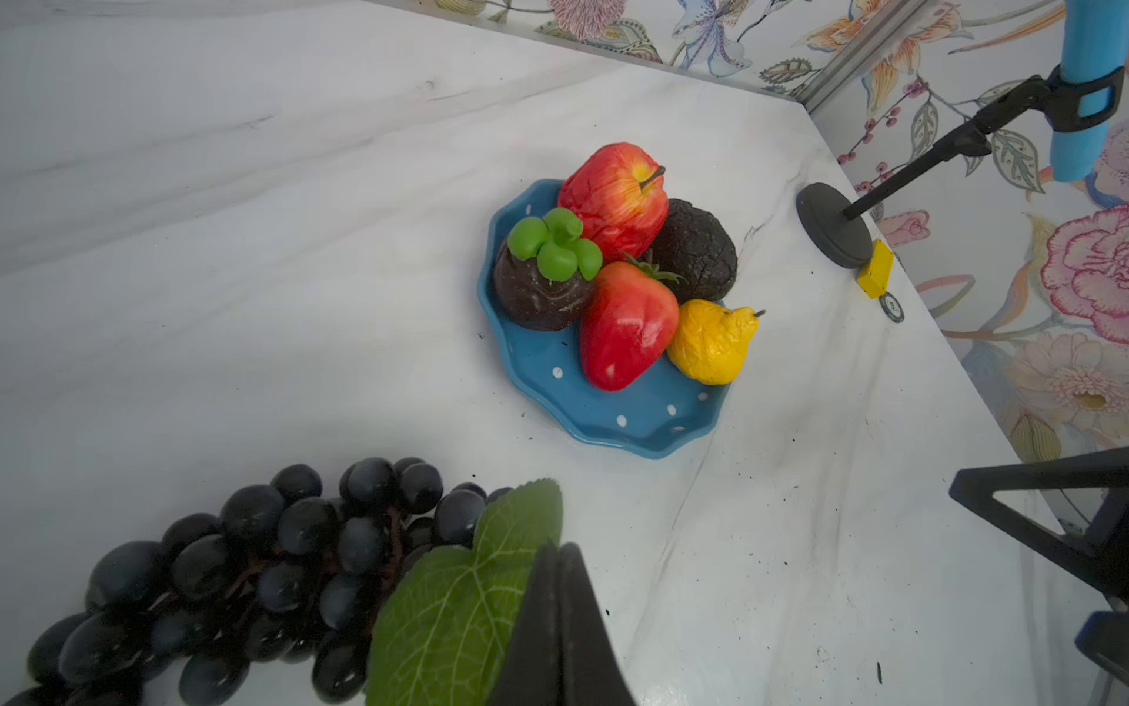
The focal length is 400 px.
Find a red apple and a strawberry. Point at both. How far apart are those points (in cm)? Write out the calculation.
Red apple: pixel (613, 192), depth ≈ 23.3 cm
Strawberry: pixel (629, 325), depth ≈ 22.6 cm
Offset across the image ≈ 7.4 cm
Depth offset = 23.3 − 22.6 = 0.7 cm
Straight-line distance = √(offset across the image² + depth offset²) = √(7.4² + 0.7²) = 7.4 cm
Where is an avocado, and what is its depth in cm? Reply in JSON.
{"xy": [691, 248], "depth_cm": 26.8}
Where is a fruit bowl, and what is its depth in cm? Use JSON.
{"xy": [656, 415], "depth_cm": 26.5}
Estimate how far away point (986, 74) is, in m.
0.506
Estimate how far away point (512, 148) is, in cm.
31.8
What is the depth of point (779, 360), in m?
0.357
